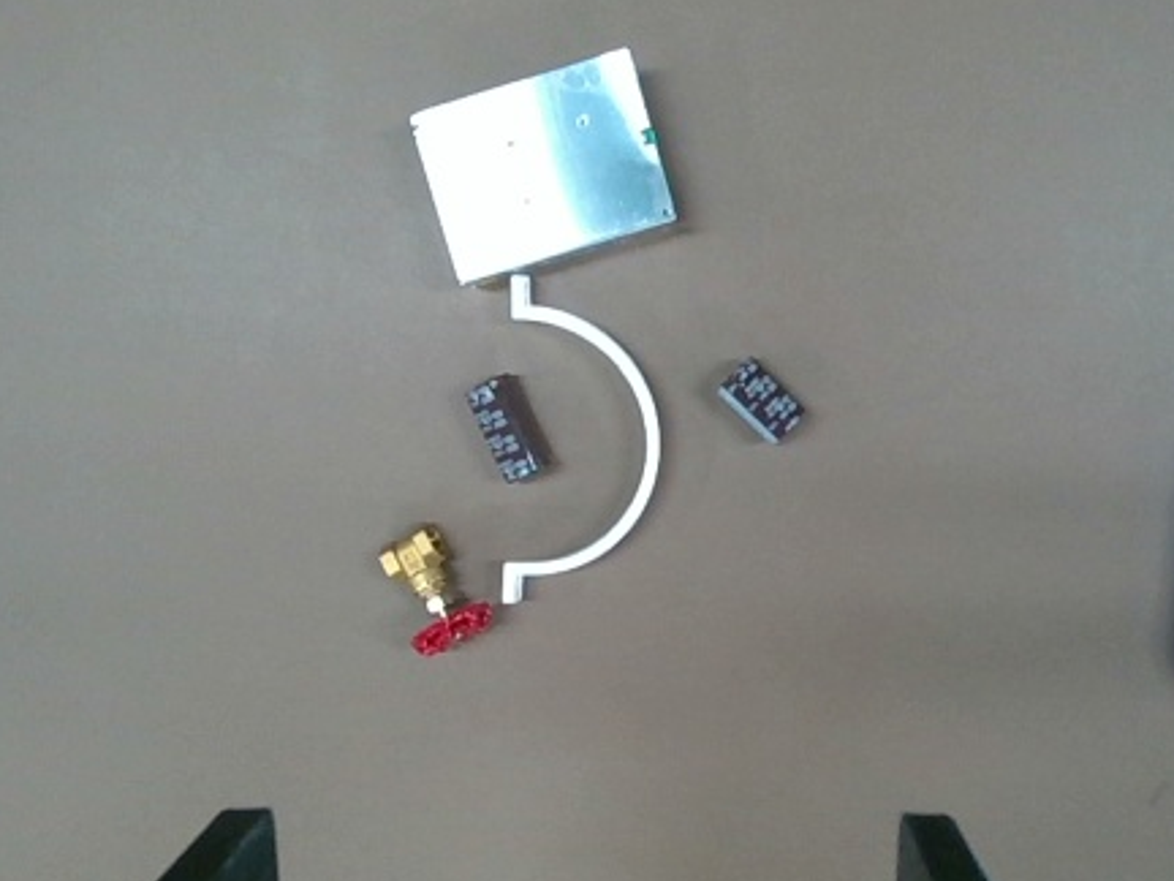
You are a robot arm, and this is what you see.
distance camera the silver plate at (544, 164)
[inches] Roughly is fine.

Approximately 23in.

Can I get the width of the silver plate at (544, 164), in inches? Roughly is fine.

Approximately 5in.

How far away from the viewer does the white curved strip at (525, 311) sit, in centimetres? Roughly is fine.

Approximately 62cm.

